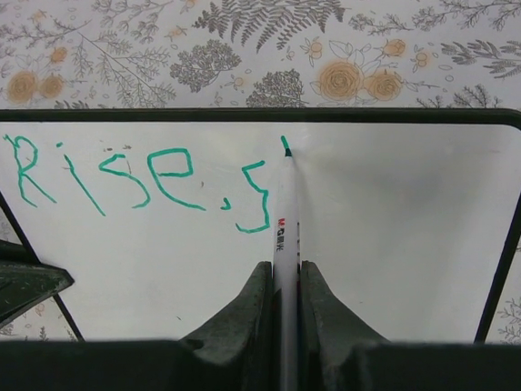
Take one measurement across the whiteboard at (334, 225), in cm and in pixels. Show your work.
Real size ≈ 29.7 cm
Endpoints: (14, 225), (519, 225)
Apparent size = 519 - 14 = 505 px
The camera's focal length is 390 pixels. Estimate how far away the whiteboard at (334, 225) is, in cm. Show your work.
Distance from the camera = focal length · real size / apparent size = 390 · 29.7 / 505 = 22.9 cm
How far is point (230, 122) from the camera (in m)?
0.185
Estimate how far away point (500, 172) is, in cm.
17.6
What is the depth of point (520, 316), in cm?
29.5
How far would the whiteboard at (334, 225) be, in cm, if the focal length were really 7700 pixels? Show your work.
Distance from the camera = focal length · real size / apparent size = 7700 · 29.7 / 505 = 452.9 cm
